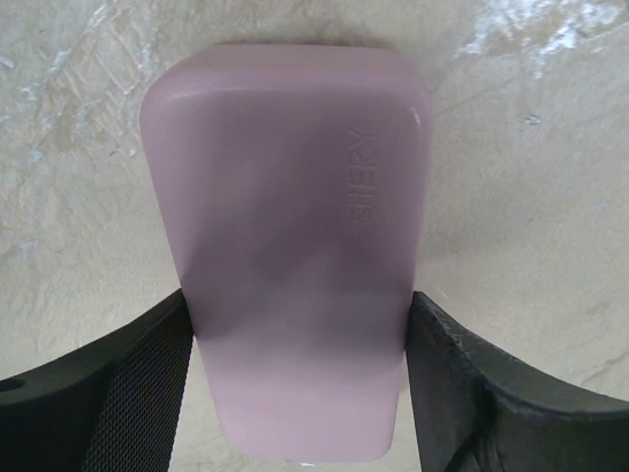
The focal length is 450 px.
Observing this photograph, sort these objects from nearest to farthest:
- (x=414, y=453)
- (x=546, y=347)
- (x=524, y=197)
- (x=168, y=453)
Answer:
(x=168, y=453) < (x=524, y=197) < (x=546, y=347) < (x=414, y=453)

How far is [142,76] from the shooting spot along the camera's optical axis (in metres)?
0.125

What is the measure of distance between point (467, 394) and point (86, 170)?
128mm

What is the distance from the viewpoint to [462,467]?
0.084 m

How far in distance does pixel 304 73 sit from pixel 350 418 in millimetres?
113

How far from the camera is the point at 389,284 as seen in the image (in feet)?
0.389

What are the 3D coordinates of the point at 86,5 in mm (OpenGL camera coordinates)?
(-58, 59, -115)

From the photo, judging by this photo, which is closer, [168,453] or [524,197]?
[168,453]

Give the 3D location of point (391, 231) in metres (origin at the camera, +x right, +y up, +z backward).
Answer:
(0.019, 0.001, -0.109)

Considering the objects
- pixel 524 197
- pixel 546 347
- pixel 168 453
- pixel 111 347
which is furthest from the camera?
pixel 546 347

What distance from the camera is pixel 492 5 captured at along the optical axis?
0.372ft

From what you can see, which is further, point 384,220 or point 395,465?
point 395,465

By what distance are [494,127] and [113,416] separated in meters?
0.124

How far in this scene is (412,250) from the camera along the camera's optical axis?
11.5cm

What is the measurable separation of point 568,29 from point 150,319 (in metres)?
0.134

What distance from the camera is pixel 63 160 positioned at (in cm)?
14.1

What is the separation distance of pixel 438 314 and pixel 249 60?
7.9cm

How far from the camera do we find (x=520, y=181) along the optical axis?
5.70 inches

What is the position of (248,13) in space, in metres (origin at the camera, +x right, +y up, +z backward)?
(-0.017, 0.058, -0.115)

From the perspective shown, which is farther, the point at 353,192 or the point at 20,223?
the point at 20,223

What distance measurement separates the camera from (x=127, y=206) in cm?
15.1

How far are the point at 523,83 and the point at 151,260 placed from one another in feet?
0.448

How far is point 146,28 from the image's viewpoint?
11.8 cm
